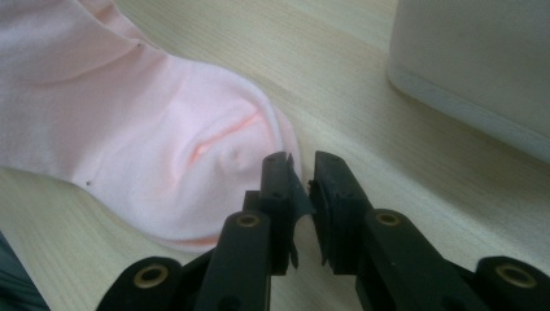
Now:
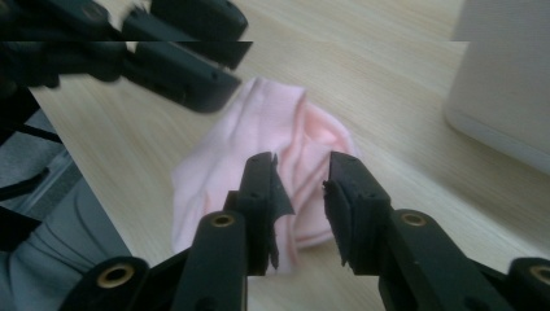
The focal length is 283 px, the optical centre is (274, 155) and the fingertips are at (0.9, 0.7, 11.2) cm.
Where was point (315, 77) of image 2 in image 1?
[240, 34]
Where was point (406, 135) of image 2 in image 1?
[344, 100]
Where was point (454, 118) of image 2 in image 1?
[397, 77]
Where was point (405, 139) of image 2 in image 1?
[342, 105]
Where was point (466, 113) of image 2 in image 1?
[409, 70]
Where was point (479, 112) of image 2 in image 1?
[423, 67]
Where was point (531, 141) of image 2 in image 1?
[481, 101]
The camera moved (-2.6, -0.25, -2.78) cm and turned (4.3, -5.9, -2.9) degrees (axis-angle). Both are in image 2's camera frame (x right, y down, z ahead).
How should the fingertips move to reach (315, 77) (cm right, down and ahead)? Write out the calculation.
Match in image 1: (240, 34)
Lens distortion: small
Without the rotation = (240, 34) rotated by (-4.3, 5.9, 2.9) degrees = (275, 58)
Disparity in x = 275 − 315 = -40 px
Pixels from centre = 275 − 274 = 1 px
Depth = (focal length × move right − pixels from centre × move ahead) ÷ disparity = (283 × (-2.6) − 1 × (-2.78)) ÷ (-40) = (-735.8 − (-2.78)) ÷ (-40) = -733.02 ÷ (-40) = 18.3 cm
Right of the camera = (x − centre x) × depth ÷ focal length = (315 − 274) × 18.3 ÷ 283 = 2.7 cm
Down from the camera = (y − centre y) × depth ÷ focal length = (77 − 155) × 18.3 ÷ 283 = -5.0 cm
From the fingertips = (right, down, depth) − fingertips = (2.7, -5.0, 18.3) − (0.9, 0.7, 11.2) = (1.8, -5.7, 7.1) cm
Between the fingers? no
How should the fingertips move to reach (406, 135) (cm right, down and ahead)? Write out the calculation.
Match in image 1: (344, 100)
Lens distortion: small
Without the rotation = (344, 100) rotated by (-4.3, 5.9, 2.9) degrees = (377, 125)
Disparity in x = 377 − 406 = -29 px
Pixels from centre = 377 − 274 = 103 px
Depth = (focal length × move right − pixels from centre × move ahead) ÷ disparity = (283 × (-2.6) − 103 × (-2.78)) ÷ (-29) = (-735.8 − (-286.34)) ÷ (-29) = -449.46 ÷ (-29) = 15.5 cm
Right of the camera = (x − centre x) × depth ÷ focal length = (406 − 274) × 15.5 ÷ 283 = 7.2 cm
Down from the camera = (y − centre y) × depth ÷ focal length = (135 − 155) × 15.5 ÷ 283 = -1.1 cm
From the fingertips = (right, down, depth) − fingertips = (7.2, -1.1, 15.5) − (0.9, 0.7, 11.2) = (6.3, -1.8, 4.3) cm
Between the fingers? no
